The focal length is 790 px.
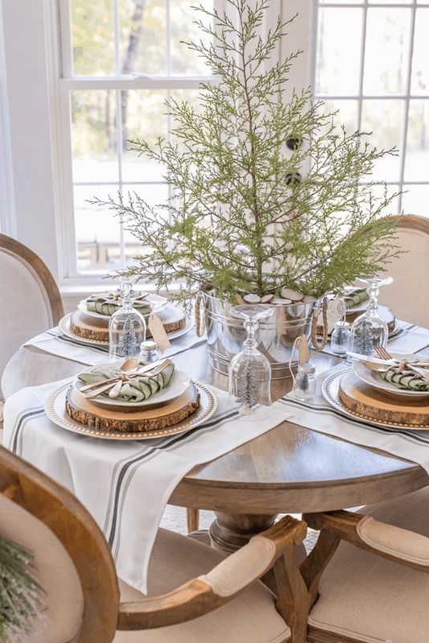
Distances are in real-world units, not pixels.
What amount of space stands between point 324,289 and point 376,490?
533 mm

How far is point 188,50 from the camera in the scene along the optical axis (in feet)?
10.7

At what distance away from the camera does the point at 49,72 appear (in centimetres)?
312

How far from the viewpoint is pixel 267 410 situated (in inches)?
62.7

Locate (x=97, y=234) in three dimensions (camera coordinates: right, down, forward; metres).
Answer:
(-0.51, -0.38, 3.47)

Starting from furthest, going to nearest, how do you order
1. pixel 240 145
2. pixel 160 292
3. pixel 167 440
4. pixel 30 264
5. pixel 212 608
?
pixel 160 292 > pixel 30 264 > pixel 240 145 > pixel 167 440 > pixel 212 608

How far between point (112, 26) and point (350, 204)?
1.87m

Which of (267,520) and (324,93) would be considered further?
(324,93)

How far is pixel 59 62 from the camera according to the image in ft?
10.4

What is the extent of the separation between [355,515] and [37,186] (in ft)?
7.31

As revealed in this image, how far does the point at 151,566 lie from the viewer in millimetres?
1488

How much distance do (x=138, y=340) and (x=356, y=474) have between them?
0.75 m

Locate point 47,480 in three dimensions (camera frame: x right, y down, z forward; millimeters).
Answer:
(-212, 201, 989)

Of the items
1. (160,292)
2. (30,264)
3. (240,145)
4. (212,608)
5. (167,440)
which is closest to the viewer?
(212,608)

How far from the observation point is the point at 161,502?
1.31 m

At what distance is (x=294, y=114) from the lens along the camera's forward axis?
173 cm

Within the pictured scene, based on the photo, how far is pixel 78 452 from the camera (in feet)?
4.57

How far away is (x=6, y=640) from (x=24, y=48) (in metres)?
2.49

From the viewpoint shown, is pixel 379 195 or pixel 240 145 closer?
pixel 240 145

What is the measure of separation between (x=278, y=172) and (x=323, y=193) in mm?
122

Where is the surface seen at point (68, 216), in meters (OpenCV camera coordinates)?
(-0.63, -0.45, 3.37)

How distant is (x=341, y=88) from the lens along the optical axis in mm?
3335
